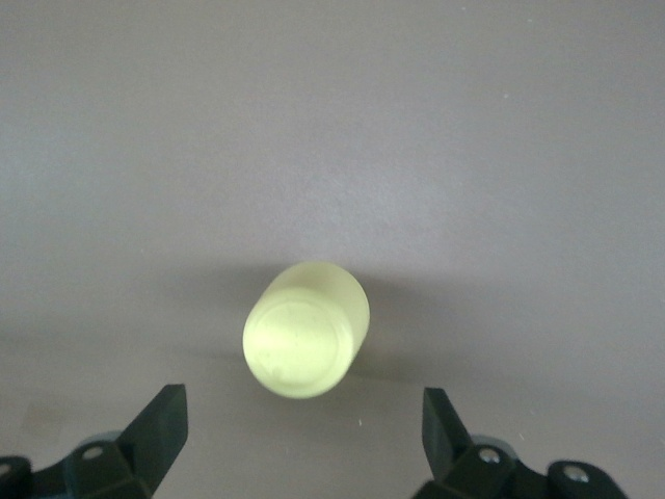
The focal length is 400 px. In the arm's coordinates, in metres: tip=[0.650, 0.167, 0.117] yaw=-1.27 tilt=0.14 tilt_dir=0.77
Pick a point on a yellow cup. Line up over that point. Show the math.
Yellow cup: at (308, 322)
Going straight down, the gripper lands at: (317, 372)
Offset right in the picture: about -0.004 m
Offset up in the picture: about 0.024 m
Picture right, in the arm's axes = (cos(yaw), sin(yaw)) = (cos(-1.27), sin(-1.27)) = (0.296, -0.955)
Picture up, in the arm's axes = (-sin(yaw), cos(yaw)) = (0.955, 0.296)
Move = offset right * picture right + offset up * picture up = -0.004 * (0.296, -0.955) + 0.024 * (0.955, 0.296) = (0.022, 0.011) m
Goal = tip + move = (0.650, 0.167) + (0.022, 0.011) = (0.672, 0.178) m
Length of the move = sqrt(0.022^2 + 0.011^2) = 0.025 m
Lined up before the move (within 0.02 m)? 0.025 >= 0.02, so no
